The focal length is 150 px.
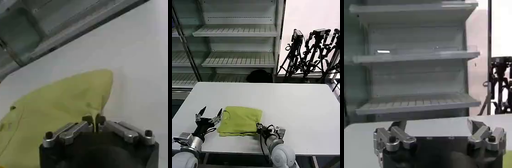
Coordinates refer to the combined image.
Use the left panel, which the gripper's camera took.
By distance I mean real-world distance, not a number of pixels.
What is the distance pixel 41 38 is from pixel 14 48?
14.05 inches

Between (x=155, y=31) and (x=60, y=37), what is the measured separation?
85.7 centimetres

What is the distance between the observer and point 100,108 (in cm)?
23.7

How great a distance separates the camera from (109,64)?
0.323 meters

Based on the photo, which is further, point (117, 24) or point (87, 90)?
point (117, 24)

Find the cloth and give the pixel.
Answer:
(56,112)

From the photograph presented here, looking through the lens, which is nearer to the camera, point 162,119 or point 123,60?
point 162,119

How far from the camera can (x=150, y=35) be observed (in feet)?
1.031

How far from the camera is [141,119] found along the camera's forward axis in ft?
0.603

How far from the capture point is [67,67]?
433 mm

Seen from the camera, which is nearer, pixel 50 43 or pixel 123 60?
pixel 123 60

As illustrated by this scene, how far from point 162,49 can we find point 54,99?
0.741 feet

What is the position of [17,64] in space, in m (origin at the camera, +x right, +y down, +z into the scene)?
(-0.497, -0.148, 1.155)

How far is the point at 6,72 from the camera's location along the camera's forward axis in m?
1.367

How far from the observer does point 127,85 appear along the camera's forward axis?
245mm

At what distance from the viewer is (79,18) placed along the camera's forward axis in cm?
115.6

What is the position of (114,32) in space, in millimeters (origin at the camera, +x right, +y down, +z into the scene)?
(89, -149, 434)

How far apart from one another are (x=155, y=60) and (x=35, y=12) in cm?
136.3
